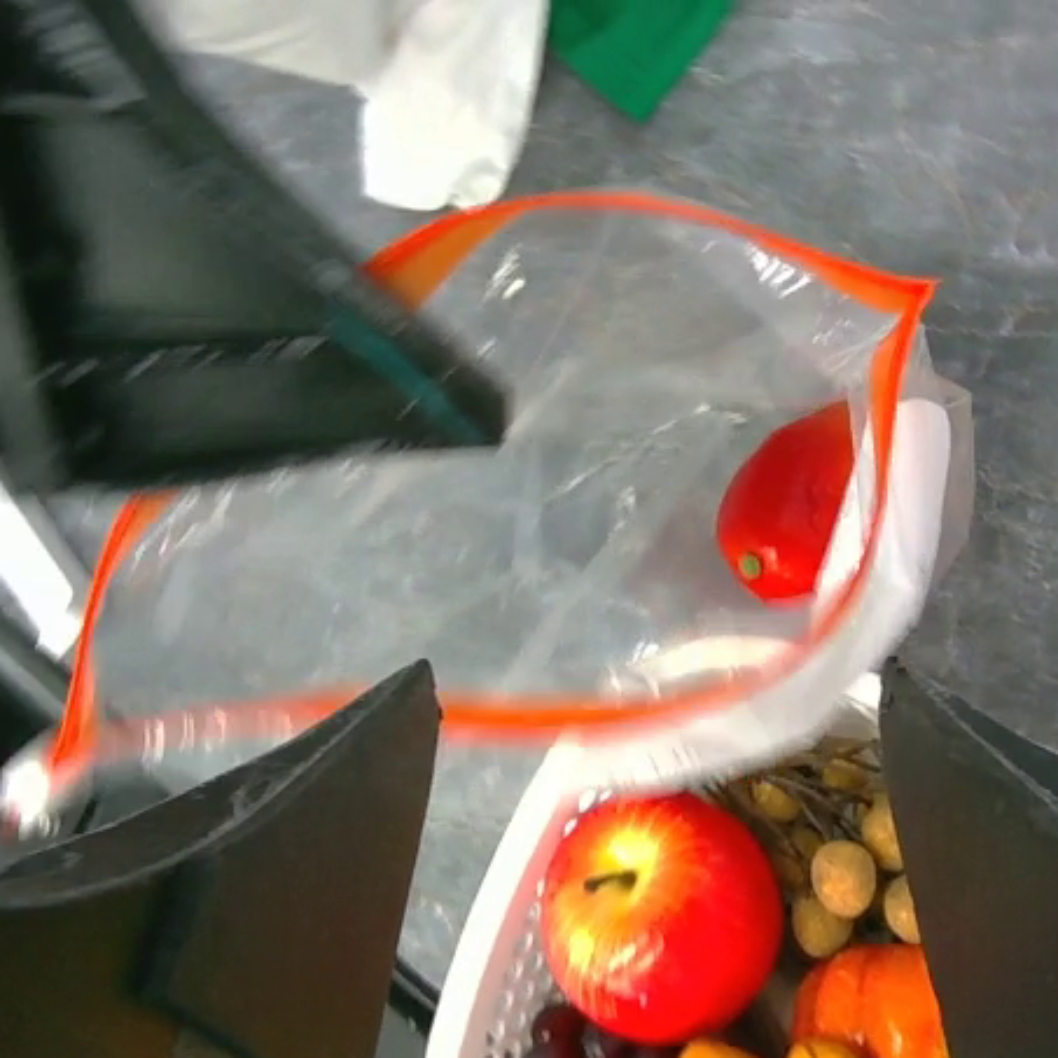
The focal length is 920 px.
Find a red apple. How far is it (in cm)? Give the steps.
Position in the image: (659, 886)
Edge pixels: (651, 797), (674, 1043)
Size in the image = sqrt((674 - 651)**2 + (1043 - 797)**2) = 247 px
True size ~ 7.6 cm
Distance = focal length * true size / size in the image = 920 * 7.6 / 247 = 28.3 cm
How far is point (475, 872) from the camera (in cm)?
41.6
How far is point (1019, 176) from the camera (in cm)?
36.6
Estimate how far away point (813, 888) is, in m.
0.312
